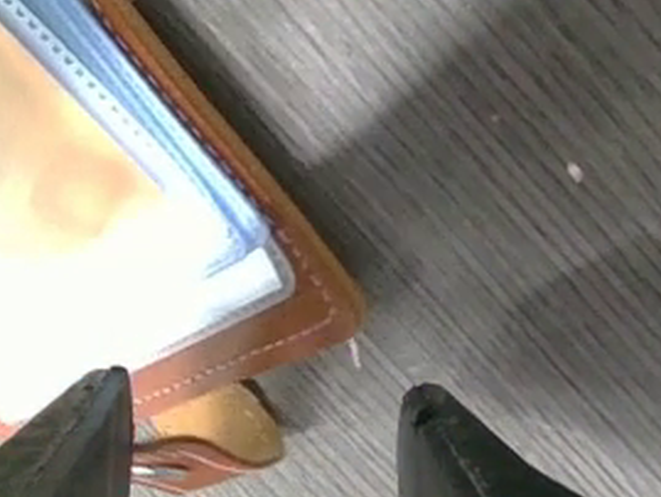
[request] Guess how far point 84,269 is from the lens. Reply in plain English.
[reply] I'd estimate 16.2 centimeters.
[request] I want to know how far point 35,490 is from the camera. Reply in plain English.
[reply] The camera is 9.8 centimeters from point 35,490.
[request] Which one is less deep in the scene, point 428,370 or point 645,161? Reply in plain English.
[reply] Looks like point 645,161.
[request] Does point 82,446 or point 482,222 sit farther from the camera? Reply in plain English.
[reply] The farther one is point 482,222.
